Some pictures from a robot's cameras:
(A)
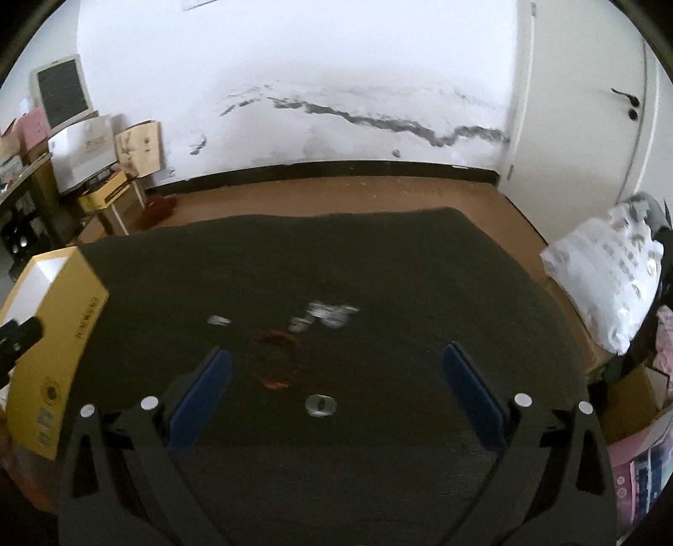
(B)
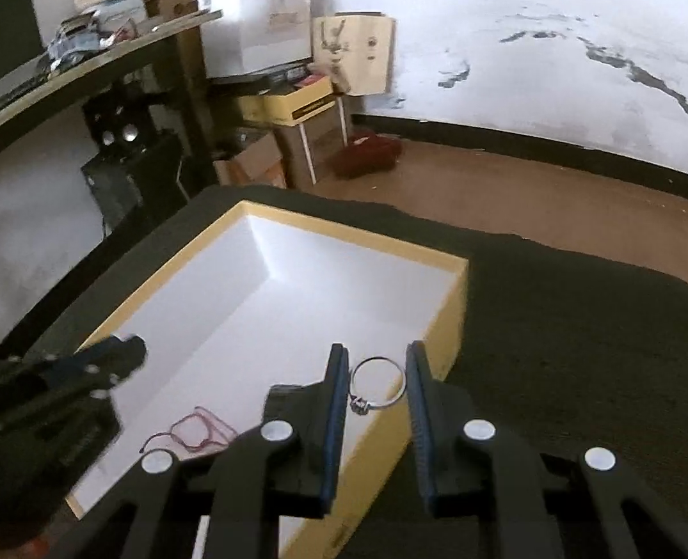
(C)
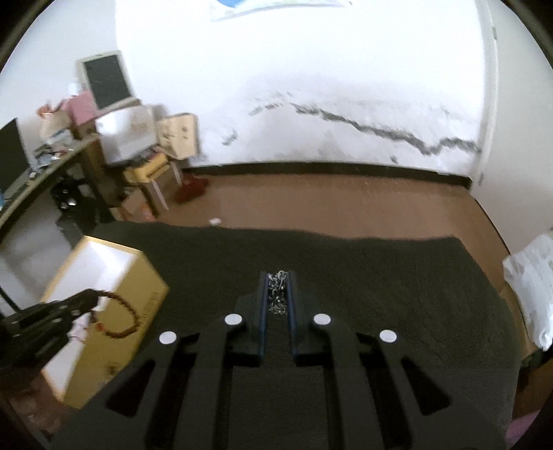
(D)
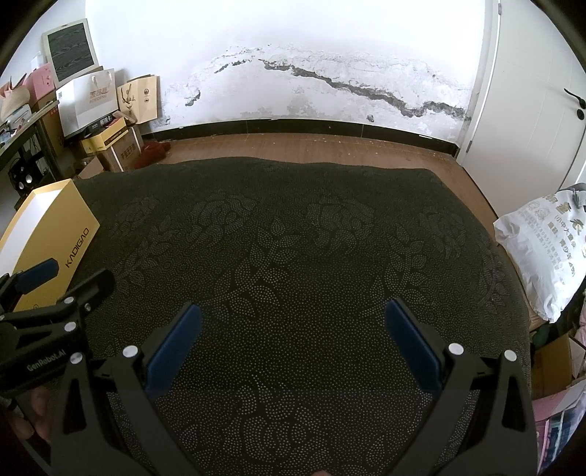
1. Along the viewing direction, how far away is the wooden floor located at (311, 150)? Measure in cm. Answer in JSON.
{"result_cm": 126.7}
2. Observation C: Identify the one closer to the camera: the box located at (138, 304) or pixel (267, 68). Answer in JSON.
{"result": "box located at (138, 304)"}
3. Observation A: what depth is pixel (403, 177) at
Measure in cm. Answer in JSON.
{"result_cm": 151.5}
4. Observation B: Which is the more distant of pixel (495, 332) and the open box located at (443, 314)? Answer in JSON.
{"result": "pixel (495, 332)"}
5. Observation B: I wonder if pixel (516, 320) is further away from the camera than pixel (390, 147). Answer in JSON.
{"result": false}
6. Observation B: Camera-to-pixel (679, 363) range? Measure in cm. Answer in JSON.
{"result_cm": 27.5}
